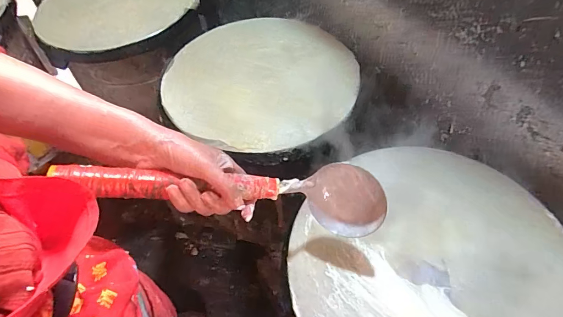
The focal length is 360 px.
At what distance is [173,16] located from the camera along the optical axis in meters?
0.860

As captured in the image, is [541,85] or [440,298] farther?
[541,85]

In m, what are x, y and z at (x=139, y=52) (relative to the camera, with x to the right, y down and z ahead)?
(-0.320, -0.239, 0.815)

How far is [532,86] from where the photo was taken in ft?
2.024

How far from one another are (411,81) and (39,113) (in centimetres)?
73.5

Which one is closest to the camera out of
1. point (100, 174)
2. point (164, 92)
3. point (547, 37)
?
point (100, 174)

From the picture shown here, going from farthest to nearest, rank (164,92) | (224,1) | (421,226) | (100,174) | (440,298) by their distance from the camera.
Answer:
(224,1), (164,92), (421,226), (440,298), (100,174)

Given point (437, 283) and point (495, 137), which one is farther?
point (495, 137)

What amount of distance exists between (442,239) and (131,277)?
397mm

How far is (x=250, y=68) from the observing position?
0.710 m

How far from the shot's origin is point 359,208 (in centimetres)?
45.3

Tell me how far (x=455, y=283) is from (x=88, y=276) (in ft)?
1.397

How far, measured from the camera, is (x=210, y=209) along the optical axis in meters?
0.380

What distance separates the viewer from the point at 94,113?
14.13 inches

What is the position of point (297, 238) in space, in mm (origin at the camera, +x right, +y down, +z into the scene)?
(22, 111, 502)

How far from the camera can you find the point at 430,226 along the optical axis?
51.2cm

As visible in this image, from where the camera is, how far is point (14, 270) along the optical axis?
7.59 inches

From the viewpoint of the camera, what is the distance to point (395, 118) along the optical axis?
912mm

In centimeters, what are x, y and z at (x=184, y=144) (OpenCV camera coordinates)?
(-9.8, -1.4, 36.5)

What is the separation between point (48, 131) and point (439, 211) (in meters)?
0.504

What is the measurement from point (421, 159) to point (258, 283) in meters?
0.949

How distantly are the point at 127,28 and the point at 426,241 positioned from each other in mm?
783

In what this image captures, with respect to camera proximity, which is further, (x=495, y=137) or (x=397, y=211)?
(x=495, y=137)
